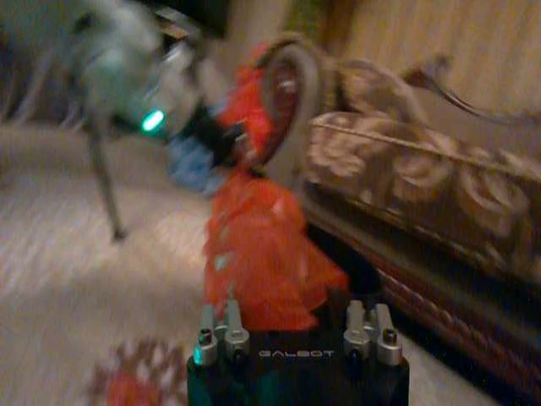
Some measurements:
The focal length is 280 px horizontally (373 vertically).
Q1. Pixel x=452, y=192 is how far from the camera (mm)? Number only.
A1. 686

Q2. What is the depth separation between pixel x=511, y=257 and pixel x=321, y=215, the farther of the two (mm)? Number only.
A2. 393

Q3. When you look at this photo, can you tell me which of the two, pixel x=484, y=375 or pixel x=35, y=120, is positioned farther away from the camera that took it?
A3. pixel x=35, y=120

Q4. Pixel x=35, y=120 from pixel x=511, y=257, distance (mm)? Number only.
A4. 2021

